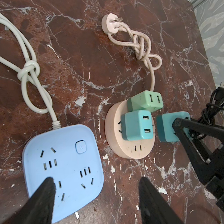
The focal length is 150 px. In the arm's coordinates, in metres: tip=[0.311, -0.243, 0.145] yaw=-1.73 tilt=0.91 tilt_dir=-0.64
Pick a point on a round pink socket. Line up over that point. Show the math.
Round pink socket: pixel (129, 144)
Spot straight below the gripper: (51, 171)
Offset right in the picture ≈ 0.127 m
Offset up in the picture ≈ 0.031 m
Picture right, in the arm's axes = (cos(yaw), sin(yaw)) = (cos(-1.73), sin(-1.73)) = (-0.159, -0.987)
Picture up, in the arm's axes = (-sin(yaw), cos(yaw)) = (0.987, -0.159)
Move = offset right * picture right + offset up * picture up = 0.127 * (-0.159, -0.987) + 0.031 * (0.987, -0.159) = (0.010, -0.130) m
Goal = tip + move = (0.311, -0.243) + (0.010, -0.130) = (0.321, -0.373) m
Length of the move = sqrt(0.010^2 + (-0.130)^2) = 0.130 m
Lined up before moving (within 0.02 m)? 0.130 >= 0.02, so no
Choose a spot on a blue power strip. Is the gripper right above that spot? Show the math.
Blue power strip: pixel (63, 168)
Spot straight below the gripper: (51, 171)
Offset right in the picture ≈ 0.014 m
Offset up in the picture ≈ 0.001 m
Picture right, in the arm's axes = (cos(yaw), sin(yaw)) = (cos(-1.73), sin(-1.73)) = (-0.159, -0.987)
Picture up, in the arm's axes = (-sin(yaw), cos(yaw)) = (0.987, -0.159)
Move = offset right * picture right + offset up * picture up = 0.014 * (-0.159, -0.987) + 0.001 * (0.987, -0.159) = (-0.001, -0.014) m
Goal = tip + move = (0.311, -0.243) + (-0.001, -0.014) = (0.310, -0.257) m
Length of the move = sqrt((-0.001)^2 + (-0.014)^2) = 0.014 m
Lined up (within 0.02 m)? 0.014 < 0.02, so yes
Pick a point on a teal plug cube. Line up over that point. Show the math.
Teal plug cube: pixel (167, 129)
Spot straight below the gripper: (51, 171)
Offset right in the picture ≈ 0.159 m
Offset up in the picture ≈ 0.051 m
Picture right, in the arm's axes = (cos(yaw), sin(yaw)) = (cos(-1.73), sin(-1.73)) = (-0.159, -0.987)
Picture up, in the arm's axes = (-sin(yaw), cos(yaw)) = (0.987, -0.159)
Move = offset right * picture right + offset up * picture up = 0.159 * (-0.159, -0.987) + 0.051 * (0.987, -0.159) = (0.025, -0.165) m
Goal = tip + move = (0.311, -0.243) + (0.025, -0.165) = (0.336, -0.408) m
Length of the move = sqrt(0.025^2 + (-0.165)^2) = 0.167 m
Lined up before moving (within 0.02 m)? 0.167 >= 0.02, so no
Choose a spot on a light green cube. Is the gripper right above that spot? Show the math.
Light green cube: pixel (144, 103)
Spot straight below the gripper: (51, 171)
Offset right in the picture ≈ 0.123 m
Offset up in the picture ≈ 0.088 m
Picture right, in the arm's axes = (cos(yaw), sin(yaw)) = (cos(-1.73), sin(-1.73)) = (-0.159, -0.987)
Picture up, in the arm's axes = (-sin(yaw), cos(yaw)) = (0.987, -0.159)
Move = offset right * picture right + offset up * picture up = 0.123 * (-0.159, -0.987) + 0.088 * (0.987, -0.159) = (0.067, -0.135) m
Goal = tip + move = (0.311, -0.243) + (0.067, -0.135) = (0.378, -0.378) m
Length of the move = sqrt(0.067^2 + (-0.135)^2) = 0.151 m
Lined up (within 0.02 m)? 0.151 >= 0.02, so no
